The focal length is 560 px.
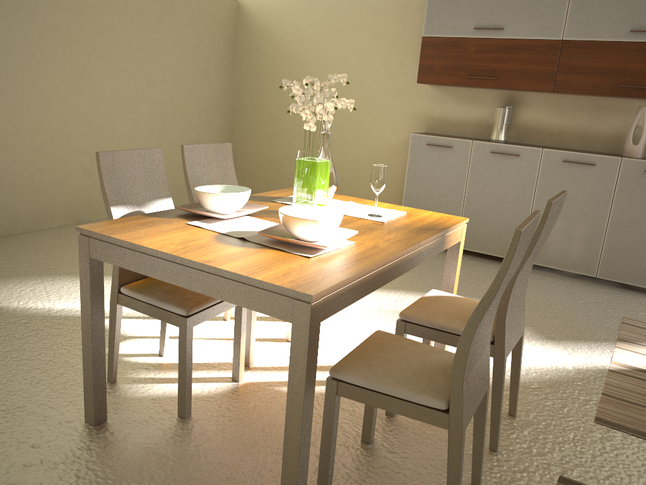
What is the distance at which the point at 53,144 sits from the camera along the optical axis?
4.67 meters

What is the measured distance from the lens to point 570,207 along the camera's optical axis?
4522 mm

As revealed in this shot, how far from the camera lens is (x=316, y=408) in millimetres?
2415

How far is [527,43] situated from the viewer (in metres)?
4.46

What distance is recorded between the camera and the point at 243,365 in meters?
2.58

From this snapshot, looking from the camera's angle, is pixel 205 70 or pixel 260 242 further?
pixel 205 70

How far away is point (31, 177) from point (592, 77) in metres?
4.50

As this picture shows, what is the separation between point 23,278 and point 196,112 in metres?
2.94

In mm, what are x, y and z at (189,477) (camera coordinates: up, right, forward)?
(-812, -461, 1932)

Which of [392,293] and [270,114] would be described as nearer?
[392,293]

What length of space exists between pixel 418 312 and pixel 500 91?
11.0ft

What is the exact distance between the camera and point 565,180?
4503 mm

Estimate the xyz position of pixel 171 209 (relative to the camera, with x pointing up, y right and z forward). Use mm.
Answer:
(140, -639, 2366)

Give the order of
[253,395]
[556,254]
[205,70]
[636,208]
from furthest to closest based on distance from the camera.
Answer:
1. [205,70]
2. [556,254]
3. [636,208]
4. [253,395]

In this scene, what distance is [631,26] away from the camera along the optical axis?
13.4 ft

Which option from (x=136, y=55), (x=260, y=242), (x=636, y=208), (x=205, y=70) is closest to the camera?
(x=260, y=242)

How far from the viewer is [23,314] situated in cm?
310

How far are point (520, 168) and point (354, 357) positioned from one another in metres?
3.36

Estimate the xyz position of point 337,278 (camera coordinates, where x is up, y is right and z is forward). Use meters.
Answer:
(-0.11, 0.04, 1.66)

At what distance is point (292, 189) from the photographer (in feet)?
10.1

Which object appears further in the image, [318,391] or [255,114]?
[255,114]

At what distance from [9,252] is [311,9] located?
3704 millimetres

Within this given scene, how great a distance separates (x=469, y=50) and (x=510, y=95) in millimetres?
568
